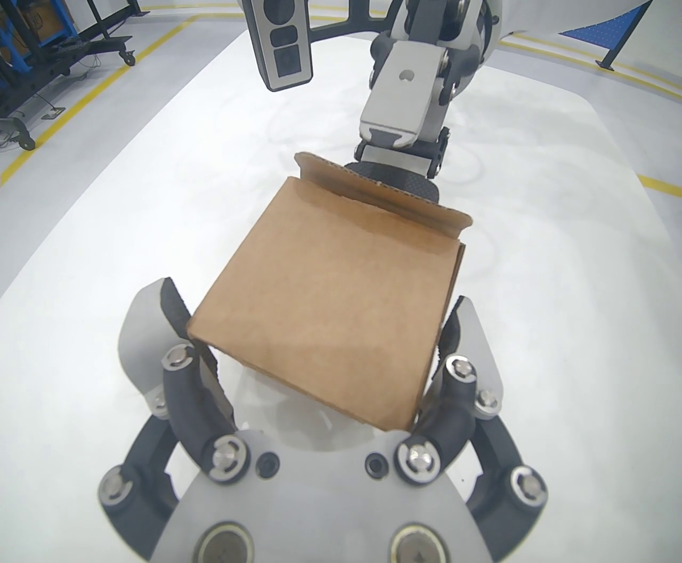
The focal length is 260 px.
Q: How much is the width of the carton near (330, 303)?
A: 8.4 centimeters.
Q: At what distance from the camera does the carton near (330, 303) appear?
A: 9.3 centimeters.
